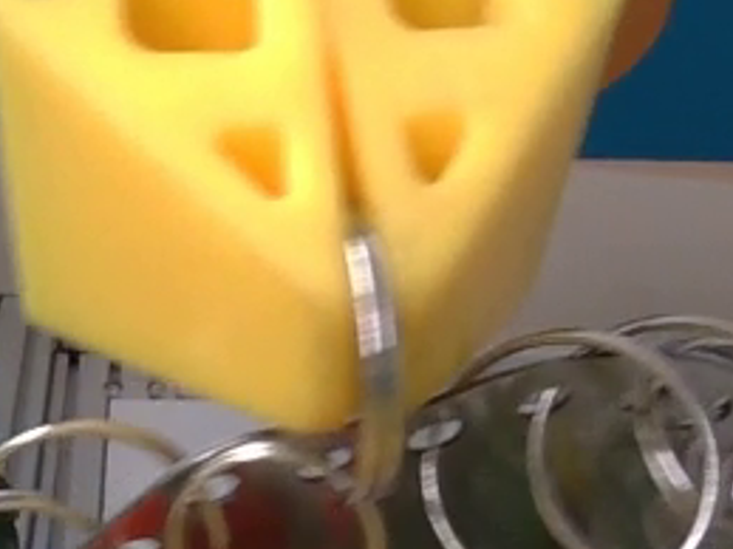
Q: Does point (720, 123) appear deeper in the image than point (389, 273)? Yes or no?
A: yes
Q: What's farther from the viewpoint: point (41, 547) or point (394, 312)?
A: point (41, 547)
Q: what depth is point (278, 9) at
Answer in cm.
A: 8.2cm
